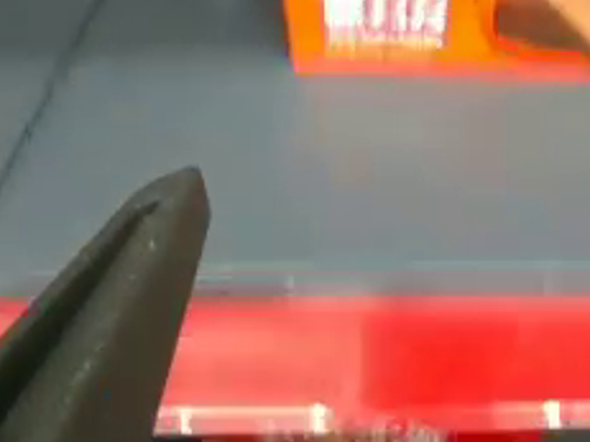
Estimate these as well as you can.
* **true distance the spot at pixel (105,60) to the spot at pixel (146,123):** 4.9 cm
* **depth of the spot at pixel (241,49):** 36.5 cm
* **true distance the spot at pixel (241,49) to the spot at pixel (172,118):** 5.2 cm
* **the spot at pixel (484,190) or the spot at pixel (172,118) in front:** The spot at pixel (484,190)
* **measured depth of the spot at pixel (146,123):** 33.3 cm
